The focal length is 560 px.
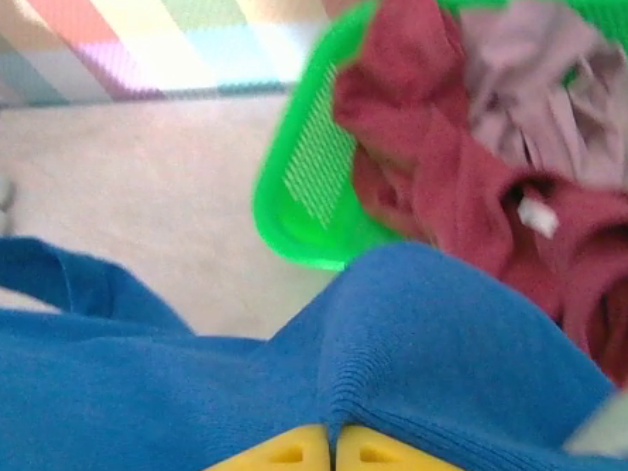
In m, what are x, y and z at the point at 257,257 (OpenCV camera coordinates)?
(-0.053, 0.021, 0.522)

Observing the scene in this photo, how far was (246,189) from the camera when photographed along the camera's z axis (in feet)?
1.872

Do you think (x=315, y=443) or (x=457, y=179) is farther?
(x=457, y=179)

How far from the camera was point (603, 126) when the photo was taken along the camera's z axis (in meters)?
0.405

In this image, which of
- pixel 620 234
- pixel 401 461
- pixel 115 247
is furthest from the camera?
pixel 115 247

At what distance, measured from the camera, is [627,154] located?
0.411 m

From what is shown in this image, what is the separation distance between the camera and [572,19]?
1.383 feet

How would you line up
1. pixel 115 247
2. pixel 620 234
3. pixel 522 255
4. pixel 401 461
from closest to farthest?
pixel 401 461 → pixel 620 234 → pixel 522 255 → pixel 115 247

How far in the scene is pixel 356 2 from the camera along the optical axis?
51.2 cm

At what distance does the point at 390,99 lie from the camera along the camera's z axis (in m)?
0.476

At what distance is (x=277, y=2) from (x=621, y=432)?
462 mm

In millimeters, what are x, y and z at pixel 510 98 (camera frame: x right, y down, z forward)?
(158, -110, 444)

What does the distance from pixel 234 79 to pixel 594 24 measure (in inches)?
15.17

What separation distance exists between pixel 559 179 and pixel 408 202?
0.148 meters

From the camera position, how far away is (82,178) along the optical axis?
2.210 ft

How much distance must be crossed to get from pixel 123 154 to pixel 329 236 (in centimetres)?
32.0

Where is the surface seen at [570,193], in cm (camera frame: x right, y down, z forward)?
(13.3, -2.2, 28.4)

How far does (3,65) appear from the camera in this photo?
757 mm

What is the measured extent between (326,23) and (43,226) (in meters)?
0.400

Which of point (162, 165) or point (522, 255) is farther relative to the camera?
point (162, 165)

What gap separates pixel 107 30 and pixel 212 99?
0.138 meters

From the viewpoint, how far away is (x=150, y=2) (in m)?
0.583

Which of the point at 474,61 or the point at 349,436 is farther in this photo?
the point at 474,61
